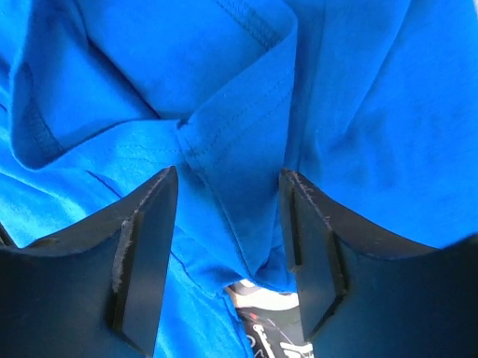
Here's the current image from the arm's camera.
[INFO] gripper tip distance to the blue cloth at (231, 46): 5.3 cm
